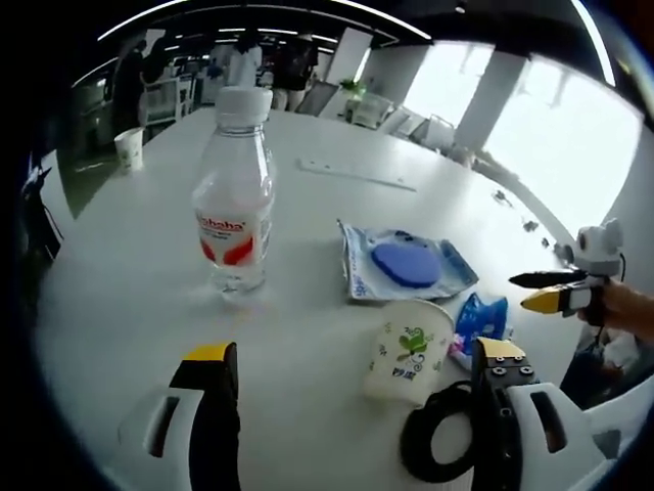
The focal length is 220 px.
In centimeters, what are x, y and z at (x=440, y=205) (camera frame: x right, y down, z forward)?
(24.0, -12.1, 51.7)

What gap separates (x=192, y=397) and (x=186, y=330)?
0.201 feet

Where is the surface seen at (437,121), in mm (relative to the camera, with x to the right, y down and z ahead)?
(951, -1386, 1857)

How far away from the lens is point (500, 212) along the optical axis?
0.75 metres

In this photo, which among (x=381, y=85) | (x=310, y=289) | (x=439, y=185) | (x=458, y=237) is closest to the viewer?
(x=310, y=289)

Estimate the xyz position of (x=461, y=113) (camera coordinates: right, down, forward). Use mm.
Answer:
(1689, -2072, 2425)

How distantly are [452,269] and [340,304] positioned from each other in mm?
197

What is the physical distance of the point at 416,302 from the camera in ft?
0.56

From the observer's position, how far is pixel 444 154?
2.00 meters

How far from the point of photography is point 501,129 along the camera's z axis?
6.087 ft

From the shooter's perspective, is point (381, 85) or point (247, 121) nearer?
point (247, 121)

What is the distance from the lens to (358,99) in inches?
102.71

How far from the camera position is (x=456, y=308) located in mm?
271

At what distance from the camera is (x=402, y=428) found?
0.469 ft

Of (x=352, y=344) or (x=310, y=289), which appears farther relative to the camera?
(x=310, y=289)

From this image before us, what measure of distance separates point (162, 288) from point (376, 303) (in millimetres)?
236

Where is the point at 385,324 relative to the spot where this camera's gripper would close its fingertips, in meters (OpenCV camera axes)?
(0.033, 0.008, 0.043)

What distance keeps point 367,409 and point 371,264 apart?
0.560ft

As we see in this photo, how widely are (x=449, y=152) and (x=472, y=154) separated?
27.3 centimetres

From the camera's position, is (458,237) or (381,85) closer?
(458,237)

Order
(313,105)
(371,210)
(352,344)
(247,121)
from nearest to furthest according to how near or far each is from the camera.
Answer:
(247,121), (352,344), (371,210), (313,105)

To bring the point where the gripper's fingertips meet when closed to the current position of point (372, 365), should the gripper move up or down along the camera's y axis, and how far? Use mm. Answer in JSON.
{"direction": "down", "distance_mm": 36}

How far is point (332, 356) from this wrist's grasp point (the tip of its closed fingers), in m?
0.07

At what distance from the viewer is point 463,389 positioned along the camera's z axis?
0.17 m

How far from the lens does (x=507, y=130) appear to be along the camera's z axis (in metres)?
1.78

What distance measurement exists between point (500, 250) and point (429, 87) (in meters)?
3.93

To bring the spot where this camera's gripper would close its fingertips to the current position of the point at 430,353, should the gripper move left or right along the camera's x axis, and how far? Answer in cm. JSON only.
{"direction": "right", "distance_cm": 6.6}
